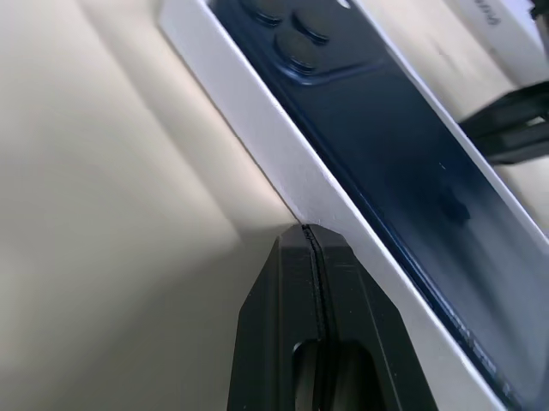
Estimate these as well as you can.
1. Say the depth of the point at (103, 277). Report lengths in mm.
78 millimeters
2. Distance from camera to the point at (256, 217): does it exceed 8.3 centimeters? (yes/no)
yes
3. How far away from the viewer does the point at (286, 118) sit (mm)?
92 millimeters
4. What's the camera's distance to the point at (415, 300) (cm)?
8.6 centimeters
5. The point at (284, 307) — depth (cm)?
6.1 centimeters
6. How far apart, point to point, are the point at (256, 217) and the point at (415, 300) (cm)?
5.0 centimeters
